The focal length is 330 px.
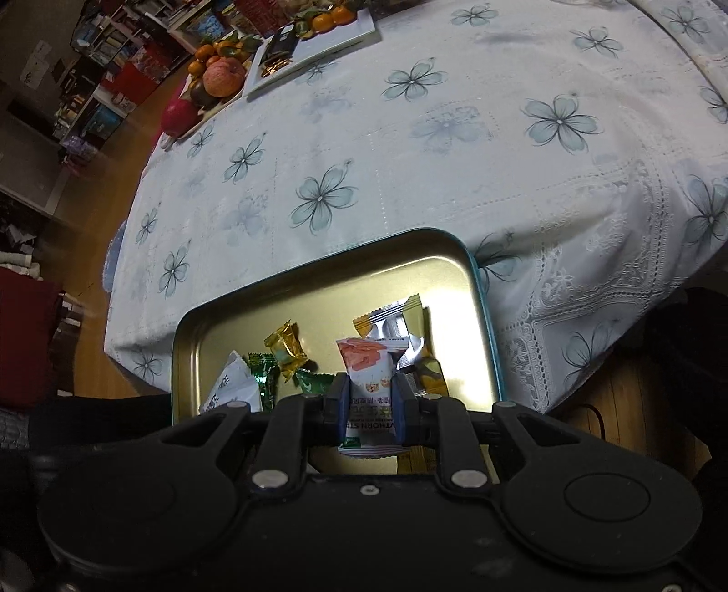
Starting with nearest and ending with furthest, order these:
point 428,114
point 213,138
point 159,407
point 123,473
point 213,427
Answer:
point 123,473 → point 213,427 → point 428,114 → point 159,407 → point 213,138

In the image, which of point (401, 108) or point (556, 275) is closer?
point (556, 275)

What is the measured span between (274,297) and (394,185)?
0.504ft

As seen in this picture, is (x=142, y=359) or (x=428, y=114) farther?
(x=142, y=359)

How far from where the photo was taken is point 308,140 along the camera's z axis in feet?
1.239

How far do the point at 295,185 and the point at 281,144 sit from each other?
9.0cm

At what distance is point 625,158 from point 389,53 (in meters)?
0.338

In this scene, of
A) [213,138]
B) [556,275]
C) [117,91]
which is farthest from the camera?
[117,91]

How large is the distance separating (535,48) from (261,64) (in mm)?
467

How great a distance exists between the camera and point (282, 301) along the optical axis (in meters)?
0.308

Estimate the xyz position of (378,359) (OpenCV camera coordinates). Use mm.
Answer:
(3, 26, 144)

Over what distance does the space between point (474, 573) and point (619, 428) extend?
0.529 meters

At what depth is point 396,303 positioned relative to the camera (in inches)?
9.67

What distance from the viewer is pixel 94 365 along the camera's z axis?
1.121 metres

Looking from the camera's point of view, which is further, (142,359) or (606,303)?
(142,359)

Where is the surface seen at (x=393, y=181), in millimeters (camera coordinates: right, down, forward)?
(20, -110, 306)

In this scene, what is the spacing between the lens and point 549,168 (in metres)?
0.244

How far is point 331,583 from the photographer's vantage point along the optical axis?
0.034 meters

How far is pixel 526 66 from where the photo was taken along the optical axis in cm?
28.3

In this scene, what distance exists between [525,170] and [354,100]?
0.772ft

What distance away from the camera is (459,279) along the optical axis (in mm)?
246

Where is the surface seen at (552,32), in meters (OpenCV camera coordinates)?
(0.228, -0.336, 0.282)

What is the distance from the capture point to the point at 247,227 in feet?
1.227
